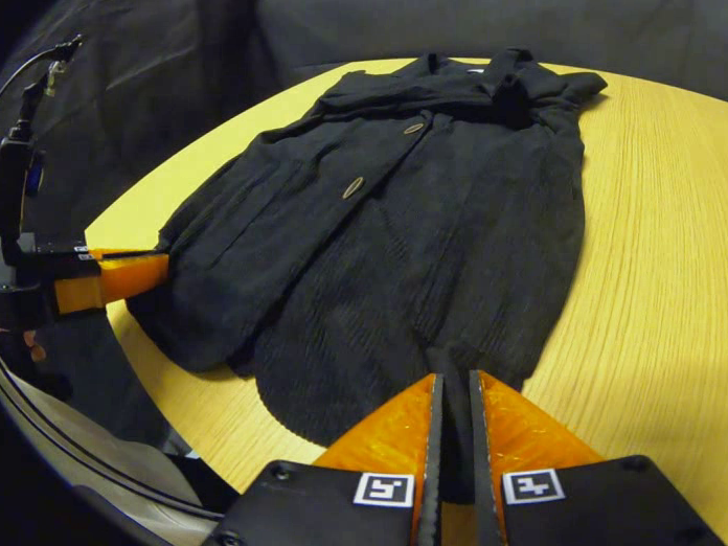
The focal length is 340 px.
From the camera's viewpoint, the farther of the surface at (619,85) and the surface at (502,112) is the surface at (619,85).
The estimated distance from the surface at (556,359) to the surface at (502,112) is 0.278 meters.
Between the surface at (176,386) and the surface at (556,359), the one more in the foreground is the surface at (556,359).
Measured in 3D, the distance from the surface at (496,467) to the surface at (162,194) is 0.517 meters.
The surface at (496,467) has a depth from the camera of 0.074 meters.
